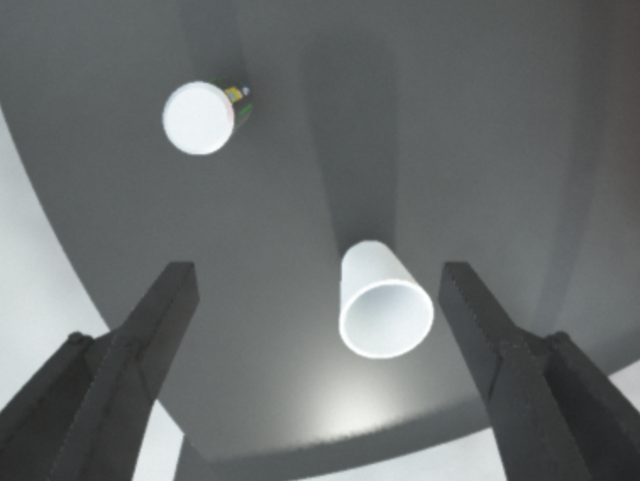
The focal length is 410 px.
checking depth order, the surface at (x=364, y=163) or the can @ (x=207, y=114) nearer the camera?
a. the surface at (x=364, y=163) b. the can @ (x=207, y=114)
b

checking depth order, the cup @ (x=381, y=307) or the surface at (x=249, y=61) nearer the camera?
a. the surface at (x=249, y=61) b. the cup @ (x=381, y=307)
a

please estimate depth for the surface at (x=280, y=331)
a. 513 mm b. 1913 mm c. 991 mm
a

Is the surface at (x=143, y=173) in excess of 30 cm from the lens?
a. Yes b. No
a

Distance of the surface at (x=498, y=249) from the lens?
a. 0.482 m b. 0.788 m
a

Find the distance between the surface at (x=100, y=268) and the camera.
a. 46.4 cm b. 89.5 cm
a

